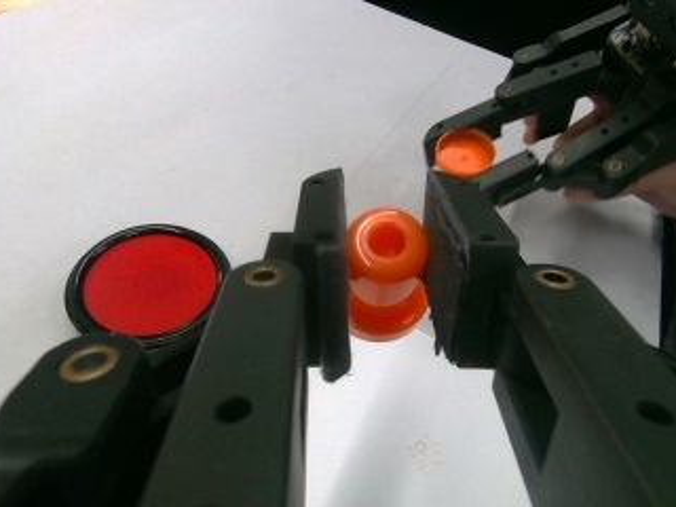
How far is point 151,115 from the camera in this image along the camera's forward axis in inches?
11.74

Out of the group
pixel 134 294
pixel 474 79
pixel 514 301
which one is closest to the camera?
pixel 514 301

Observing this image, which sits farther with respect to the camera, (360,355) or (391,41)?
(391,41)

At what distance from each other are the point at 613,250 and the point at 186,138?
11.11 inches

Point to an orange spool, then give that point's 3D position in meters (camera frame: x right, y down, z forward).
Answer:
(387,273), at (0.011, 0.004, 0.100)

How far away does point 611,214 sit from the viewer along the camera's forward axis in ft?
1.032

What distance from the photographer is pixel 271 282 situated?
0.076 m

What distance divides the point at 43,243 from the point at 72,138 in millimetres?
82

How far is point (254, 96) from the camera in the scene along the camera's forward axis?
0.332m

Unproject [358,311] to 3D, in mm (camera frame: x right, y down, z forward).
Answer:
(5, 14, 109)

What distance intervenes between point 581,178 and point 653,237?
160 millimetres

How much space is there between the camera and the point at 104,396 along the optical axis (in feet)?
0.179

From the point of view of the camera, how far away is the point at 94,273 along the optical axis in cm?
20.3

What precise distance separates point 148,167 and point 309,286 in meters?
0.219

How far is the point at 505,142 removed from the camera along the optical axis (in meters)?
0.349

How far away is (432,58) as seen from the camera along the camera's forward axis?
0.422m

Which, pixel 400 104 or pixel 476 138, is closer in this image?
pixel 476 138

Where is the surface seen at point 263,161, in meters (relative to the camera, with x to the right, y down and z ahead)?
(-0.046, -0.057, 0.288)
